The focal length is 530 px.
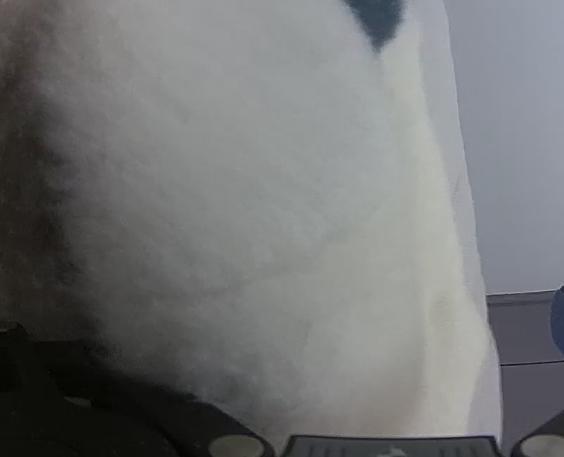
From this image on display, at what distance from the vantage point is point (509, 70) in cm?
151.9

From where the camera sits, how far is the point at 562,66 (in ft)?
4.734

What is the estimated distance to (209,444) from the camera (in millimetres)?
66

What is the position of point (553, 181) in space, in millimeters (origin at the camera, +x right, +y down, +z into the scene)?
(953, -157, 1679)

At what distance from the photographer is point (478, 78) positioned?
1573 mm

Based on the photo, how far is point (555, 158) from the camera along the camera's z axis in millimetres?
1631

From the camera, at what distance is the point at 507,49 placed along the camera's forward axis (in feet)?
4.864

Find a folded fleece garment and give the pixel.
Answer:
(226,164)

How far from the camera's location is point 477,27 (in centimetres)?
147.9

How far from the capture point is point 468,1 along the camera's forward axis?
1439 millimetres
